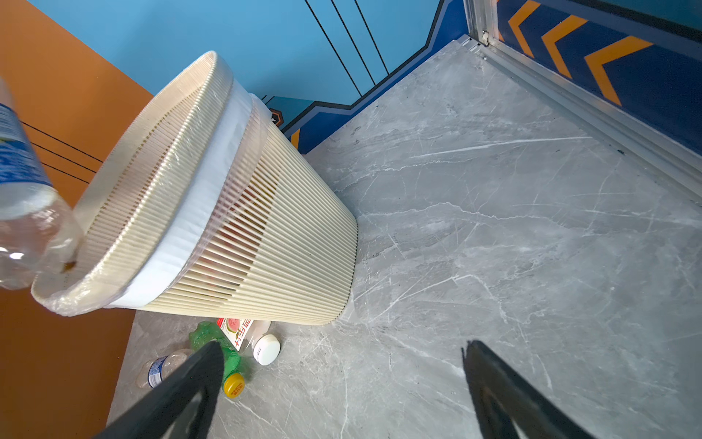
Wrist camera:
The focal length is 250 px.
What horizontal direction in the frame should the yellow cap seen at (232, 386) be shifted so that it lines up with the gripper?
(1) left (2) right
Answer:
(2)
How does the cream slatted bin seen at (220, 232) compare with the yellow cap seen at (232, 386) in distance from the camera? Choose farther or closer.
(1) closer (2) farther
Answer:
(1)
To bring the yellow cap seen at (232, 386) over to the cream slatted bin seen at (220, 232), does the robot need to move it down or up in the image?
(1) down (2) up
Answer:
(2)
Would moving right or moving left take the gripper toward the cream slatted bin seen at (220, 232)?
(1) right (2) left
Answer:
(2)
